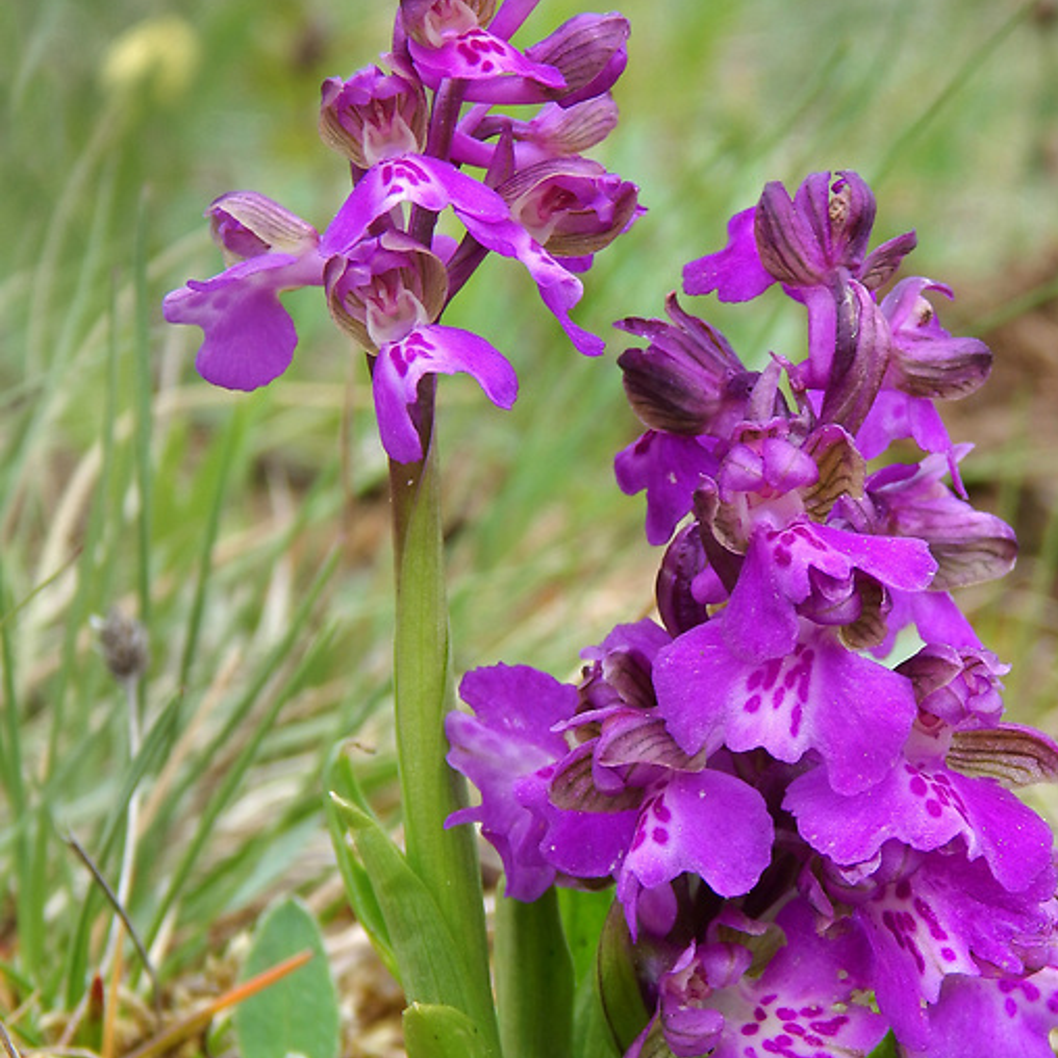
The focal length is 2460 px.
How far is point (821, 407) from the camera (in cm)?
17.4
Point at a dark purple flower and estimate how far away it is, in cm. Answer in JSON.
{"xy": [248, 292], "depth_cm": 17.5}
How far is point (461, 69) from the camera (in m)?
0.170
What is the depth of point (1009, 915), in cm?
16.9
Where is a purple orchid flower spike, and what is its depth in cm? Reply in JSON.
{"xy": [432, 184], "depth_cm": 16.5}
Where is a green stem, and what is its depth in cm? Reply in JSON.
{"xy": [430, 757], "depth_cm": 17.7}
